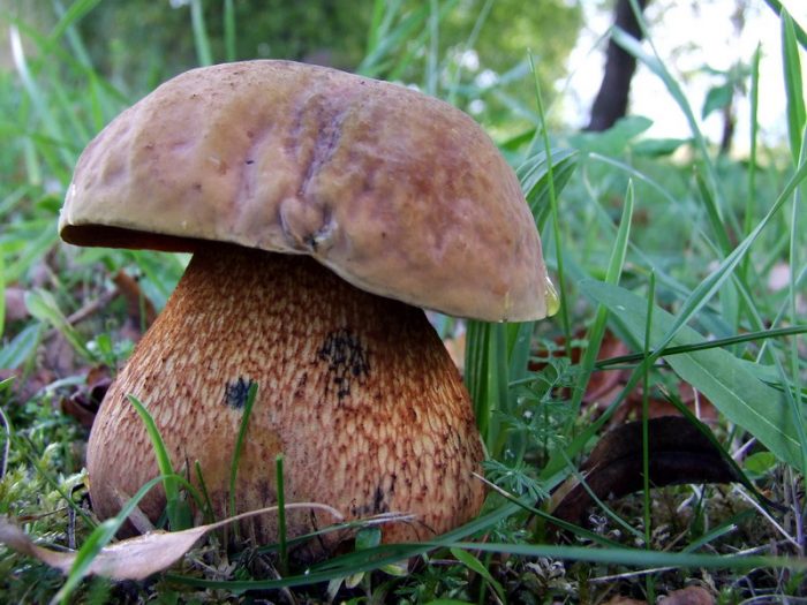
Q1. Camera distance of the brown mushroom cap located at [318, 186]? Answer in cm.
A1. 21.3 cm, roughly.

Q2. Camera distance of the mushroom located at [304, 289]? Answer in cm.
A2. 24.5 cm, roughly.

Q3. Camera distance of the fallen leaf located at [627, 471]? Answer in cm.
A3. 25.6 cm, roughly.

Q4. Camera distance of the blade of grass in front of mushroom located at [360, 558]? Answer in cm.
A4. 21.9 cm, roughly.

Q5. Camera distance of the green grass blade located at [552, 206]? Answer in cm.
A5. 26.0 cm, roughly.

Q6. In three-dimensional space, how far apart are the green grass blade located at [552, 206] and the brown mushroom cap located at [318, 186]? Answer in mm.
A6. 75 mm or so.

